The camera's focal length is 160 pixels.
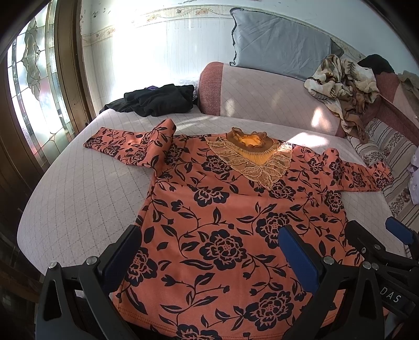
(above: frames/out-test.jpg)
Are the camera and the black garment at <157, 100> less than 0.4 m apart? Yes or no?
no
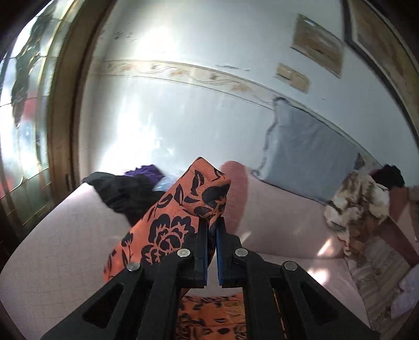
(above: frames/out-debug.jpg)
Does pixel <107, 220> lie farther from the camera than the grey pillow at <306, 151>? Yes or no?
no
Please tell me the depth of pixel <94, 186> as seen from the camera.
approximately 0.509 m
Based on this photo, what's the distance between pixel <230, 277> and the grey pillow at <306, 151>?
approximately 0.670 m
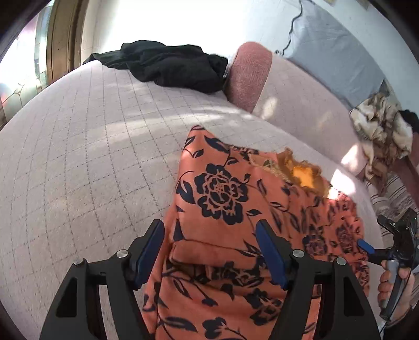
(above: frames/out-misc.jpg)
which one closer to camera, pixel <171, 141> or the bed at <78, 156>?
the bed at <78, 156>
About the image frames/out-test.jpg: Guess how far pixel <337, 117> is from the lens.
approximately 0.549 m
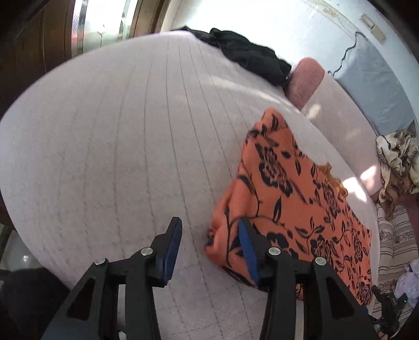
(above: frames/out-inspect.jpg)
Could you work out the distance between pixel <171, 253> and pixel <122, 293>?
approximately 0.079 m
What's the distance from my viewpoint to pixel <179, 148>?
approximately 0.191 m
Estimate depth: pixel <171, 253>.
approximately 0.078 m
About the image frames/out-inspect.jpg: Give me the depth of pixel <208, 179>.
approximately 0.186 m
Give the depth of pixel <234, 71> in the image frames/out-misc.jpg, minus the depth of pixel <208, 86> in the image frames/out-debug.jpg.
-0.224 m
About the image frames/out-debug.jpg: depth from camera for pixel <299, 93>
approximately 0.589 m
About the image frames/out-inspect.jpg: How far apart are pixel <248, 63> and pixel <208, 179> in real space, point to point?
approximately 0.433 m
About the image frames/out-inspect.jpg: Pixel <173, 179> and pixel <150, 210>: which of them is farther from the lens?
pixel <173, 179>
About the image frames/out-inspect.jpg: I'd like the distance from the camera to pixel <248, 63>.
approximately 0.393 m
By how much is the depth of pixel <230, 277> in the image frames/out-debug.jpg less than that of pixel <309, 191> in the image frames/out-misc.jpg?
0.186 m
